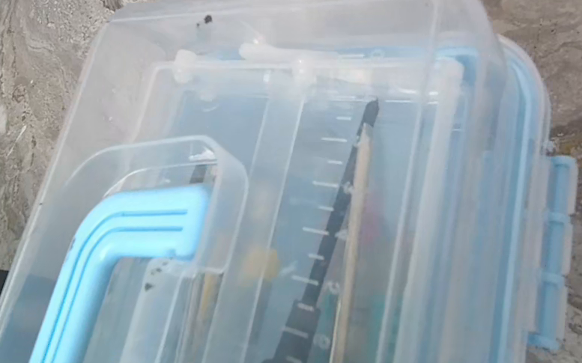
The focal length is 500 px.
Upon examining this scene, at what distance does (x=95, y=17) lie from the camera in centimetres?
41.5

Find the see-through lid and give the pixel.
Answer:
(423, 120)

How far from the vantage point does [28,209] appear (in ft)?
1.266

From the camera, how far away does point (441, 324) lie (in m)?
0.110

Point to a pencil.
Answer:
(350, 208)

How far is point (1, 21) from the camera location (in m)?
0.499

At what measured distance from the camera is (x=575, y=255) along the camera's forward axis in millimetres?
198

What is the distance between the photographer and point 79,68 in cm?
40.5
